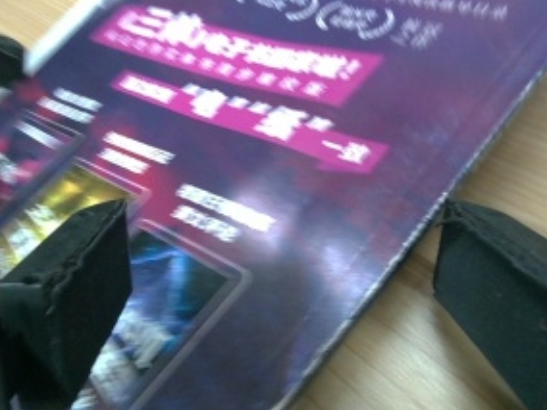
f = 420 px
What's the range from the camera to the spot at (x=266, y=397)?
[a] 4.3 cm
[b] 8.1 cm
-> [b] 8.1 cm
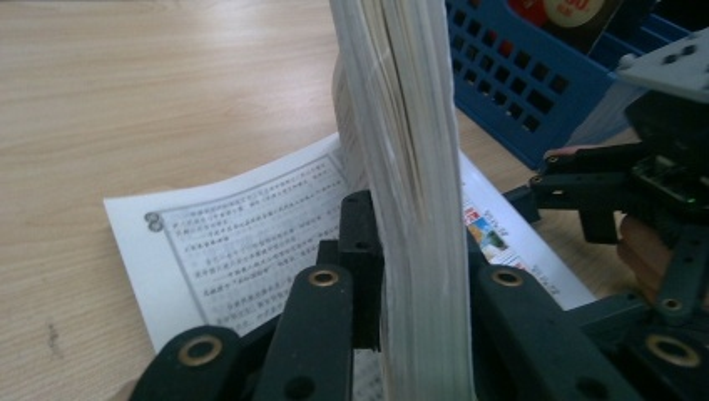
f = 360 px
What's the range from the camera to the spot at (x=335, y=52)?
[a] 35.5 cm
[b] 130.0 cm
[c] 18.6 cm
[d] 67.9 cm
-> [a] 35.5 cm
